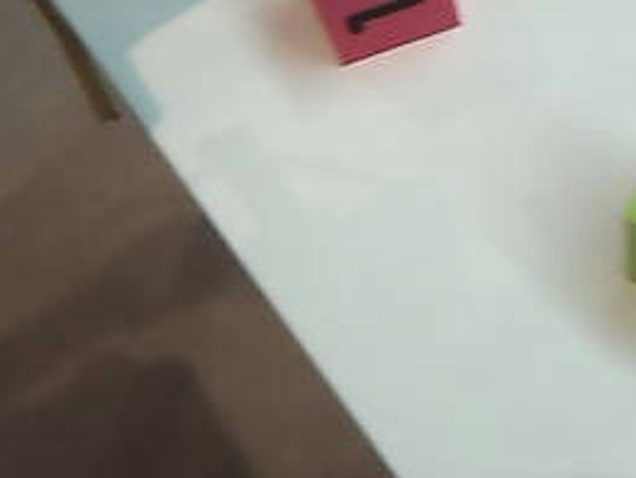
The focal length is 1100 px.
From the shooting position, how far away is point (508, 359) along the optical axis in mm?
368

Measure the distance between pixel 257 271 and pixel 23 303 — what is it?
1.004 meters

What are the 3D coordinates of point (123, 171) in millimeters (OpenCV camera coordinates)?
(-244, -84, 1391)

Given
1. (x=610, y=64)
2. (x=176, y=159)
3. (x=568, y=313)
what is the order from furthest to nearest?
(x=176, y=159) > (x=610, y=64) > (x=568, y=313)

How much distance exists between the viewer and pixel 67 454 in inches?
49.33

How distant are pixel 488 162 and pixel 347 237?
0.191 ft

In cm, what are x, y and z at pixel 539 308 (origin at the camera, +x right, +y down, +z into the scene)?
(7.4, 2.3, 37.2)

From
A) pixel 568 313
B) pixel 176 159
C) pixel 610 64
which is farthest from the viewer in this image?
pixel 176 159

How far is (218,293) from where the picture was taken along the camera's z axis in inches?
50.42

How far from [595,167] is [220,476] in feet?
2.855

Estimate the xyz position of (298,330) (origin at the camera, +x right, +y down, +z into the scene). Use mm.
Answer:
(-7, 32, 394)

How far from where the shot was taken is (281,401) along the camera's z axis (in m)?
1.205

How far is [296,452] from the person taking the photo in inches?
46.35

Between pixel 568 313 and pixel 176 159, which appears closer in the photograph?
pixel 568 313

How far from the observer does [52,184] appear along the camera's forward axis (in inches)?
55.74

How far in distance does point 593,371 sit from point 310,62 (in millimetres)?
167

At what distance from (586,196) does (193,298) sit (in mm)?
937

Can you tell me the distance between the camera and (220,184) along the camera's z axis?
1.405 ft

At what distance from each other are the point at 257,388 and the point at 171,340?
0.123m

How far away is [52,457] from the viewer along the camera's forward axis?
1.257 metres

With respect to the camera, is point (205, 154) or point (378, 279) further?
point (205, 154)

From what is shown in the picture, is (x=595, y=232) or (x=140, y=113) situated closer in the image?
(x=595, y=232)

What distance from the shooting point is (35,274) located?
4.479ft
